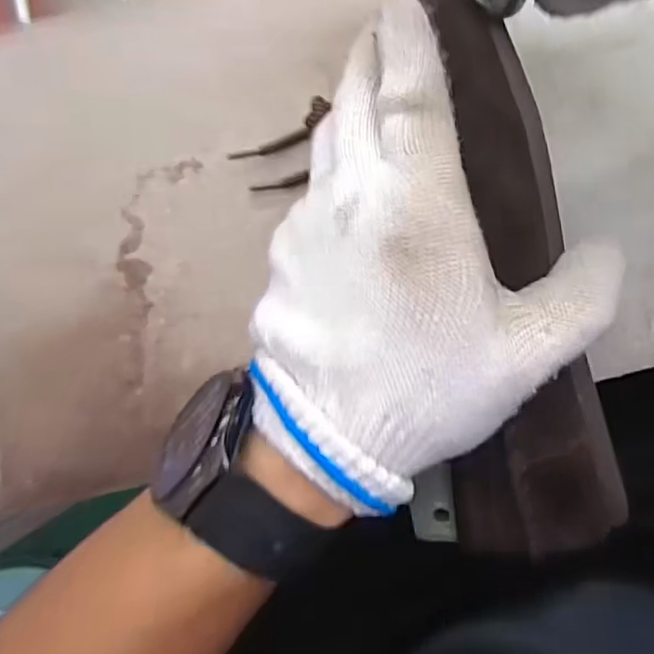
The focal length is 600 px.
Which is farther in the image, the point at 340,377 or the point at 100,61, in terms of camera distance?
the point at 100,61

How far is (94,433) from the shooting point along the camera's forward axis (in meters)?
0.336

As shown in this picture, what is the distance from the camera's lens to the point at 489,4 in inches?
7.26

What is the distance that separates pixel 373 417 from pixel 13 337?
0.221 metres

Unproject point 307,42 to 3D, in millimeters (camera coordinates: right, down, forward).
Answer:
(-11, -146, 293)

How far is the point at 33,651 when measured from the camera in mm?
235

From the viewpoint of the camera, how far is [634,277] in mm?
276

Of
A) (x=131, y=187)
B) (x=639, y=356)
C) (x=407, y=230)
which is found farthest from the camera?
(x=131, y=187)

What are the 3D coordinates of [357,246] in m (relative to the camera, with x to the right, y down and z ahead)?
(0.010, -0.026, 0.193)

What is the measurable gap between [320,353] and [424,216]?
0.178 feet

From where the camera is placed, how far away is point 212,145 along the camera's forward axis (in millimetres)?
309

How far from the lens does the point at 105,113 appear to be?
1.047ft

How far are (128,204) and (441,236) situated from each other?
19.7 cm

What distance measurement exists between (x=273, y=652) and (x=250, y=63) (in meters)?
0.383

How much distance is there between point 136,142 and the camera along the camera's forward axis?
31.7cm

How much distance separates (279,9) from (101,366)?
0.202 metres

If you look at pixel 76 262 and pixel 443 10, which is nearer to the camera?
pixel 443 10

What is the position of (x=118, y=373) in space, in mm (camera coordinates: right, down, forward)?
(-99, 19, 328)

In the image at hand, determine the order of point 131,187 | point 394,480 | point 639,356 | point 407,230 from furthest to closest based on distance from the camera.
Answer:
point 131,187 → point 639,356 → point 394,480 → point 407,230

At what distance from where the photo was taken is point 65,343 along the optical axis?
331 millimetres

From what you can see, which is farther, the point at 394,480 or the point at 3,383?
the point at 3,383

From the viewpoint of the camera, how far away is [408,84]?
0.189 metres

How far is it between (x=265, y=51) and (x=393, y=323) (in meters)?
0.187
